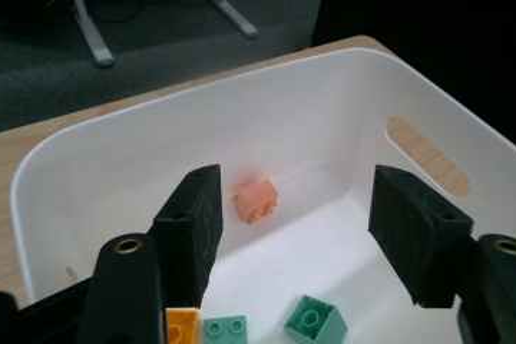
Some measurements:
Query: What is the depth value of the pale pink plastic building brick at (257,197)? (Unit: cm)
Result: 27.8 centimetres.
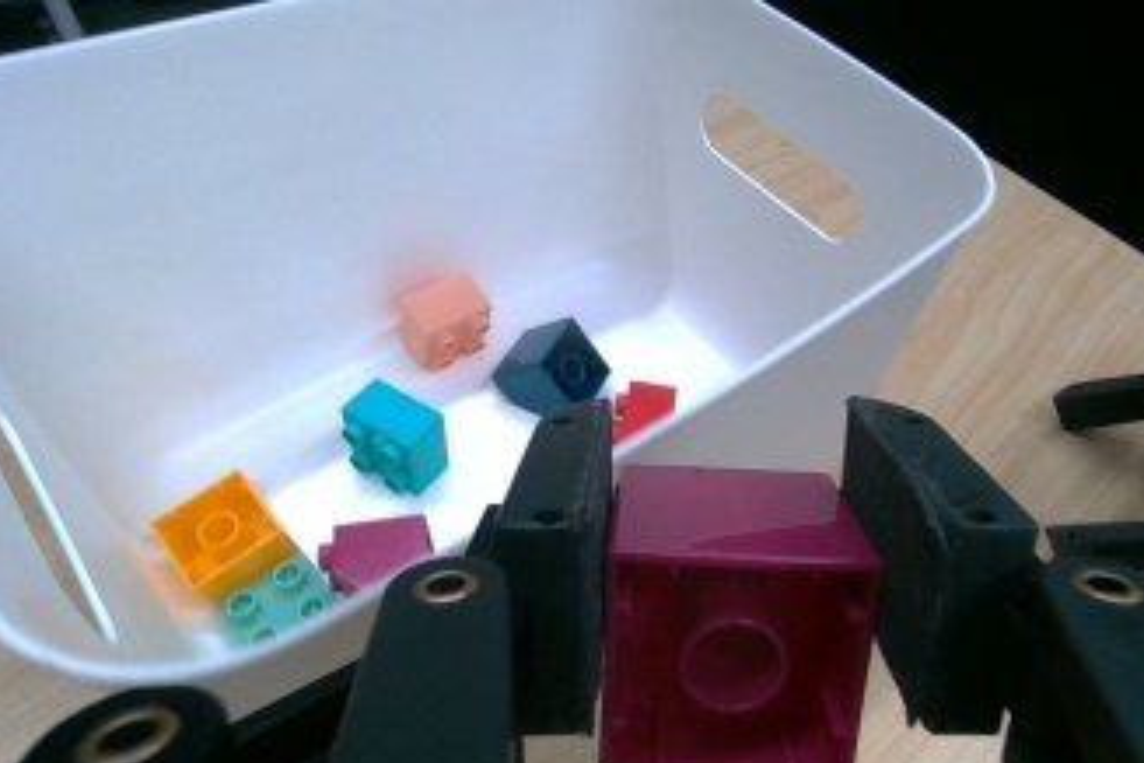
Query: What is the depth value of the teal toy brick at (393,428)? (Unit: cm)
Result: 26.8 centimetres.
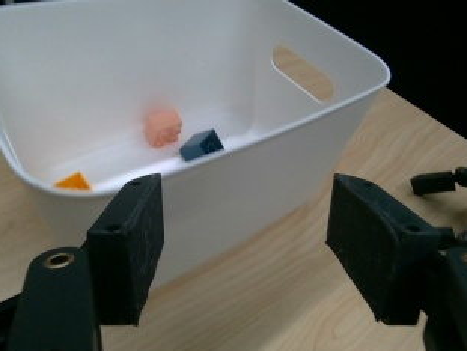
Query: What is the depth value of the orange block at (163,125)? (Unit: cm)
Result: 33.4 centimetres.
